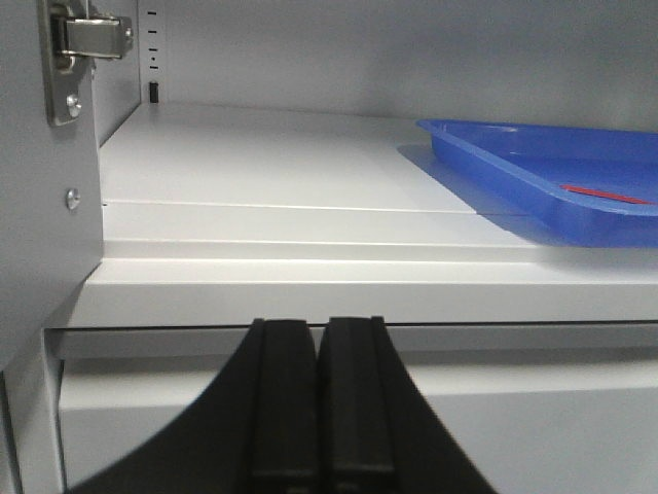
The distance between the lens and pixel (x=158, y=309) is 24 centimetres.
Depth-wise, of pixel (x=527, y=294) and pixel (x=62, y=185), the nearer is pixel (x=62, y=185).
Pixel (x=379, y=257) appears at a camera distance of 27 centimetres.
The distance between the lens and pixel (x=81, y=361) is 25 centimetres.
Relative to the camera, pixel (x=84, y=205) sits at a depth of 22 centimetres.
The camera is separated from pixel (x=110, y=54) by 20 centimetres.
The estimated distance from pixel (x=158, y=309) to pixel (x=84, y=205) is 6 centimetres.
